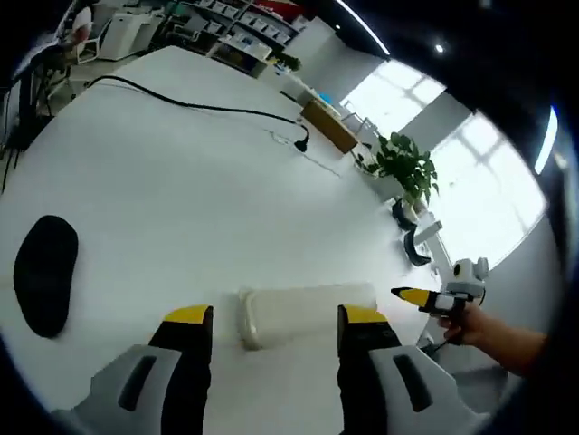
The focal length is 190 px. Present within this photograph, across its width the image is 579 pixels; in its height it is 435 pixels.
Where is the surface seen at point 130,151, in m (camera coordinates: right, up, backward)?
(-0.191, 0.084, -0.171)

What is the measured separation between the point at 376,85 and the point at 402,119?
52.63 inches

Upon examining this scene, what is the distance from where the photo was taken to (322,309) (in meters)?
0.232

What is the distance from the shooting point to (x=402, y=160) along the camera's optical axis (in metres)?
0.793

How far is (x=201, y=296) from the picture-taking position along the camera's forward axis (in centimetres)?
15.3

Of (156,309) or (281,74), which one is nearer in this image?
(156,309)

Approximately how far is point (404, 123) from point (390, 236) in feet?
10.458

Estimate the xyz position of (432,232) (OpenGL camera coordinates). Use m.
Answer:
(0.958, -0.083, -0.950)

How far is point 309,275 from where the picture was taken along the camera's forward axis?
25.4cm

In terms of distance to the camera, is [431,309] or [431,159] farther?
[431,159]

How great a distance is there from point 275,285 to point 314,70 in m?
6.375

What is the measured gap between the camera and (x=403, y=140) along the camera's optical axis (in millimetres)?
782

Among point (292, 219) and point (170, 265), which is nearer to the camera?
point (170, 265)

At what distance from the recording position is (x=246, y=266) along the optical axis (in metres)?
0.202

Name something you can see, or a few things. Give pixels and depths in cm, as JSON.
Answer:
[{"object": "white counter", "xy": [181, 199], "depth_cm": 19.3}, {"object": "cutlery case", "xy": [306, 312], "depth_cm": 21.4}]

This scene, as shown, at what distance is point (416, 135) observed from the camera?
7.622 ft

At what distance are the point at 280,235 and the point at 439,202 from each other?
8.856 ft

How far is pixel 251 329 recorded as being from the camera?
158 millimetres
